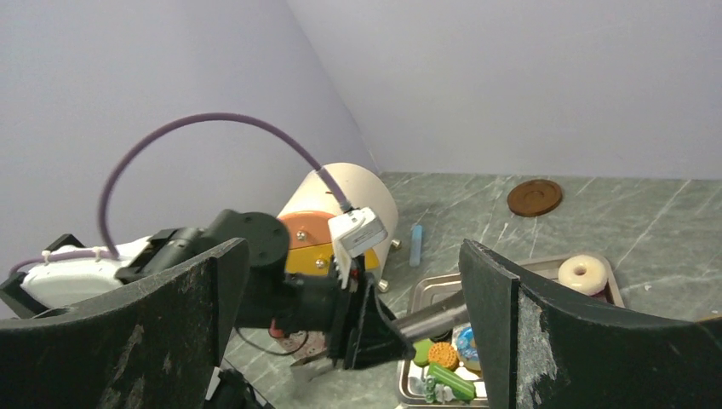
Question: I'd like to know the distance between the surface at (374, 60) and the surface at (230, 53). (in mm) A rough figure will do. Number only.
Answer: 353

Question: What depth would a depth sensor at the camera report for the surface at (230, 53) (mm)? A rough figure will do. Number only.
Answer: 883

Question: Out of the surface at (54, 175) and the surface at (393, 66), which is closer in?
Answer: surface at (54, 175)

